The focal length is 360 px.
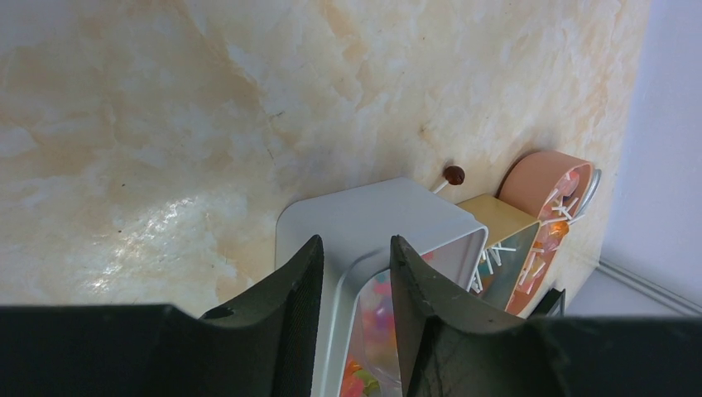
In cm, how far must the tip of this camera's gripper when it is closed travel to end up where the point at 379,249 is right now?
1.6

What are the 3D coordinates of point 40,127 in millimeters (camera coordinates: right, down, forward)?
(-96, -22, 107)

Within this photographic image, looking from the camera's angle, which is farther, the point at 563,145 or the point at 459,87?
the point at 563,145

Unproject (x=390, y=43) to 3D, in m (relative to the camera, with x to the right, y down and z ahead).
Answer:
(0.017, -0.077, 0.178)

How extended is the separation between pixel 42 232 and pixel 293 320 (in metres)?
0.103

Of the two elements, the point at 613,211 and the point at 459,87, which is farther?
the point at 613,211

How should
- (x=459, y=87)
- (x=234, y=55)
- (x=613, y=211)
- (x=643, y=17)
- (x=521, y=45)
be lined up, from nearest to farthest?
(x=234, y=55) → (x=459, y=87) → (x=521, y=45) → (x=643, y=17) → (x=613, y=211)

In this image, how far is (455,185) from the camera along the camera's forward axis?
0.844 ft

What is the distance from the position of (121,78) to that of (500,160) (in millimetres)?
277

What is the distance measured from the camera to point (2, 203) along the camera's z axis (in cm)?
11.0

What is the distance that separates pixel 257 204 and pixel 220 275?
40 millimetres

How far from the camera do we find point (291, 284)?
0.092 meters

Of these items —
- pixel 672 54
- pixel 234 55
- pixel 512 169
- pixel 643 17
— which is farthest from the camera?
pixel 672 54

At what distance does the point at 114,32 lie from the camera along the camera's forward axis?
10.9 centimetres

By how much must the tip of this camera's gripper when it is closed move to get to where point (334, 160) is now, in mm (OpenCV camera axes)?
(-12, -40, 39)

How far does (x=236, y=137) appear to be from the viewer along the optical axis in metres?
0.149

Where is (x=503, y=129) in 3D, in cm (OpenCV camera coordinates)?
(11.9, -5.6, 28.9)

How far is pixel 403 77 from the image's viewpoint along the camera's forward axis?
194 millimetres

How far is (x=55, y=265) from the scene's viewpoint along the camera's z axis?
0.414 feet

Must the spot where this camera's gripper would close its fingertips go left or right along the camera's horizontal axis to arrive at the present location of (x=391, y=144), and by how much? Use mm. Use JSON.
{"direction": "right", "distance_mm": 21}

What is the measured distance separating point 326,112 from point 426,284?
10.7 cm

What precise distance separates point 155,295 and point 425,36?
18.4 centimetres

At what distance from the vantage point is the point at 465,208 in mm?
289

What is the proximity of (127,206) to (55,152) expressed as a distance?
0.094ft

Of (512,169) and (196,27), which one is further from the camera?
(512,169)

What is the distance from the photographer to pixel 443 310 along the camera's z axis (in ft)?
0.240

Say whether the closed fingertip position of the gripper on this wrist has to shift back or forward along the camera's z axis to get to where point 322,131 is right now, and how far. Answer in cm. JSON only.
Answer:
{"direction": "forward", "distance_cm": 2.6}
